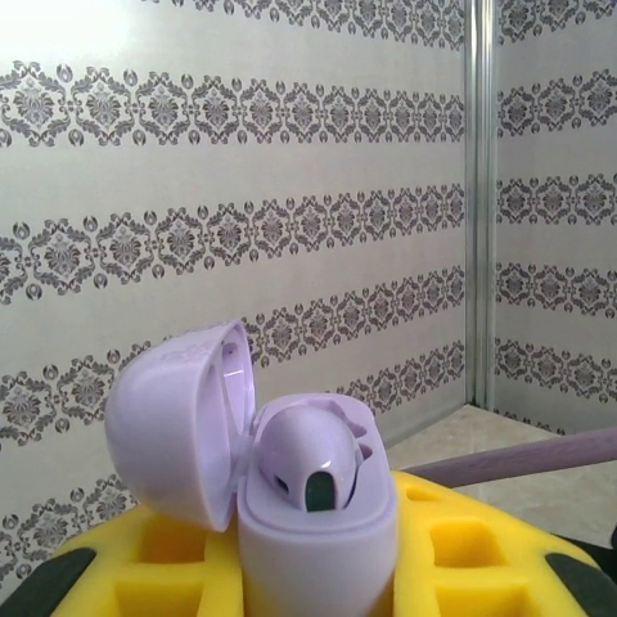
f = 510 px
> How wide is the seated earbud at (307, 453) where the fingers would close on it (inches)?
0.5 in
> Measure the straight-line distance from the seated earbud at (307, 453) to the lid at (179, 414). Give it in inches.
0.6 in
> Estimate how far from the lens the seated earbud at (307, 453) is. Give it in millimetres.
60 mm
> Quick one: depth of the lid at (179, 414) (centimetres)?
5.6 cm
